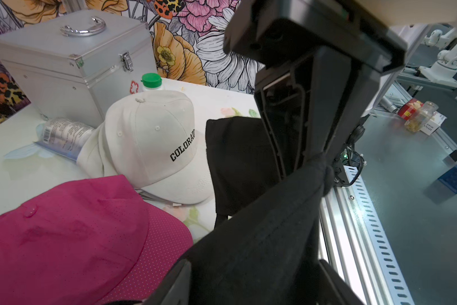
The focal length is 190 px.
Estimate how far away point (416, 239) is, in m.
0.405
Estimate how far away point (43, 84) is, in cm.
37.7
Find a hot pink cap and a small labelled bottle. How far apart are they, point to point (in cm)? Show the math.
Hot pink cap: at (79, 247), depth ≈ 23.9 cm
Small labelled bottle: at (425, 113), depth ≈ 64.5 cm
Difference in the image plane ≈ 84.3 cm
Depth difference = 64.5 - 23.9 = 40.6 cm
Total distance = √(difference in the image plane² + depth difference²) = √(84.3² + 40.6²) = 93.6 cm
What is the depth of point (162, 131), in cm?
32.9
